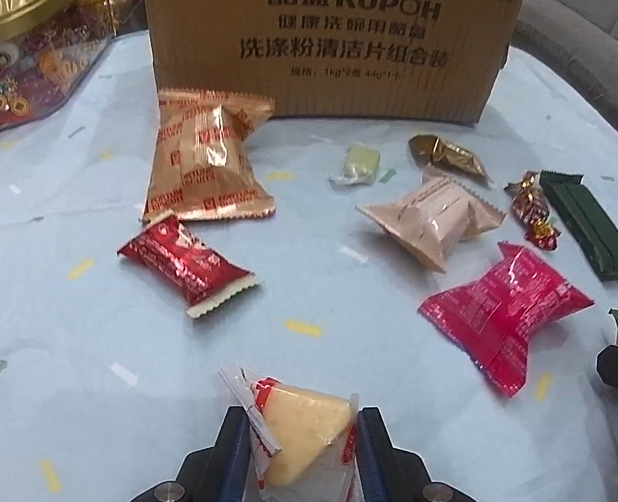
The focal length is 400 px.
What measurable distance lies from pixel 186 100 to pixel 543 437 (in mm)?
241

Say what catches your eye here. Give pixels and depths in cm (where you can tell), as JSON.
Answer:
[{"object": "pale yellow wedge", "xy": [308, 445], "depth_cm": 10.3}, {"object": "gold biscuit bag", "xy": [207, 163], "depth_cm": 18.9}, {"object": "brown cardboard box", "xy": [333, 15], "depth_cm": 20.4}, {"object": "gold-lidded candy jar", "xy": [17, 28]}, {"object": "light blue tablecloth", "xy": [17, 332], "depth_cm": 14.7}]

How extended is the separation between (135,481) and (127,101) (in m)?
0.27

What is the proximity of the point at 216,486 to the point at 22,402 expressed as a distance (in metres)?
0.12

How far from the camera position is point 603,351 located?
0.470 feet

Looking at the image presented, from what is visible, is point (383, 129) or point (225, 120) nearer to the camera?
point (225, 120)

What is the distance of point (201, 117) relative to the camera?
0.19 metres

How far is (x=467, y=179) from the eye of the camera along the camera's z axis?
238 millimetres

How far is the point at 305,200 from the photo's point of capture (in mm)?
210

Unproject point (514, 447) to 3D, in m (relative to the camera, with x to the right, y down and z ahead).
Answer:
(0.084, 0.076, 0.130)

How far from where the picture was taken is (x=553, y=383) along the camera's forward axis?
0.15 metres

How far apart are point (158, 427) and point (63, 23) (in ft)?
1.12

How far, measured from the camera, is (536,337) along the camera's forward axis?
16.5 cm

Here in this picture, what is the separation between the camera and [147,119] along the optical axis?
25.8 centimetres

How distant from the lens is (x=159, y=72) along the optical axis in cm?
21.3

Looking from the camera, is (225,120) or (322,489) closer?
(322,489)

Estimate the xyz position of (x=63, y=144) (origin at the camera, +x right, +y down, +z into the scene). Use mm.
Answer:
(-175, -85, 242)

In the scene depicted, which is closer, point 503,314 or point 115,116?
point 503,314
